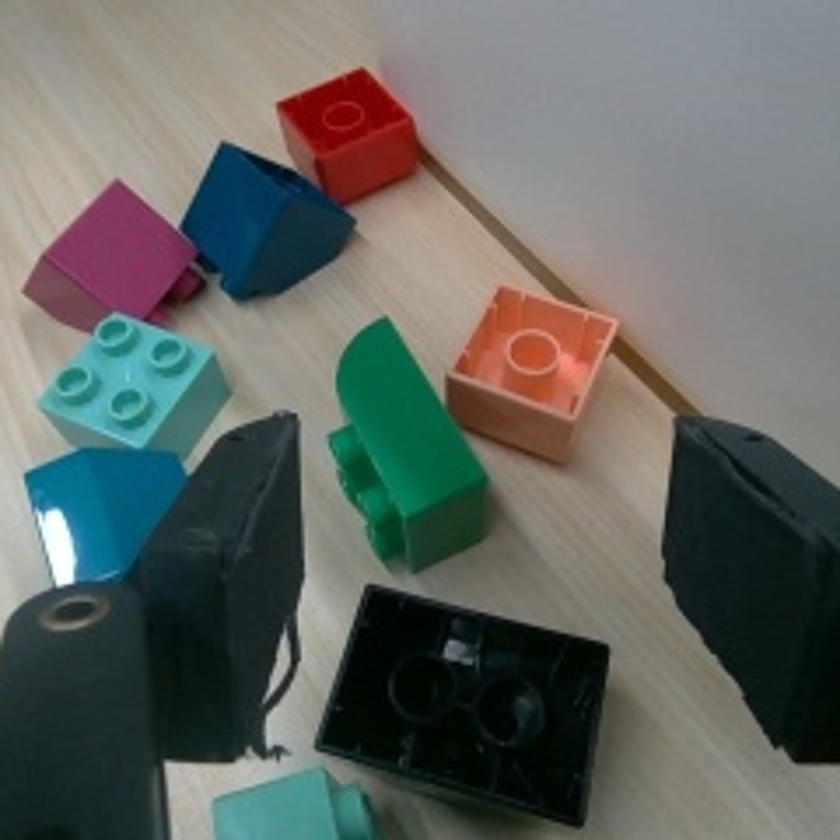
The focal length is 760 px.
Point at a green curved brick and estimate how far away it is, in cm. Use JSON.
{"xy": [411, 477], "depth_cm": 15.3}
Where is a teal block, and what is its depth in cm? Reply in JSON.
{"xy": [138, 393], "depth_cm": 17.8}
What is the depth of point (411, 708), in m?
0.140
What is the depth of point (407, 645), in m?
0.145
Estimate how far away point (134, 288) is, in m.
0.203
